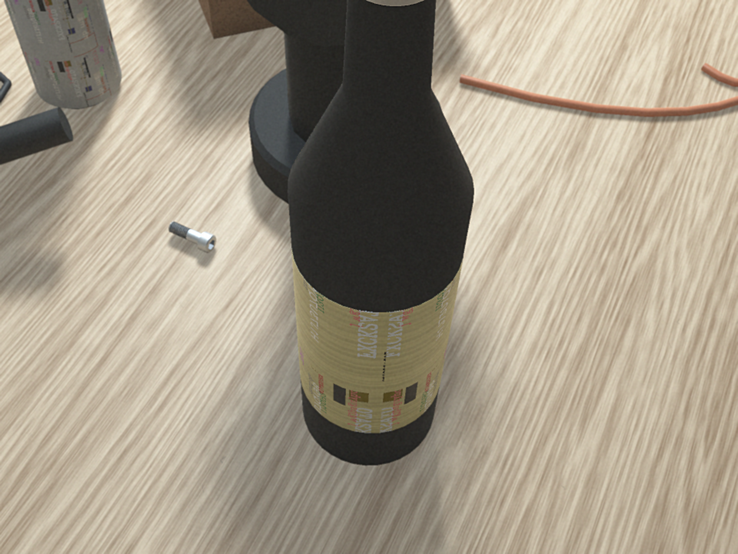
The image puts the bolt at (194, 236) at a depth of 56.8 centimeters.
Looking through the camera, the spot at (379, 379) is about 41.3 centimeters away.
The spot at (422, 503) is at a depth of 47.7 centimeters.
Between the spot at (339, 273) and the spot at (279, 33), the one lying at greater depth is the spot at (279, 33).
For the spot at (254, 102) versus the spot at (403, 227), closer to the camera is the spot at (403, 227).
The Euclidean distance from the bolt at (194, 236) to the spot at (279, 33) measures 22.0 centimeters.
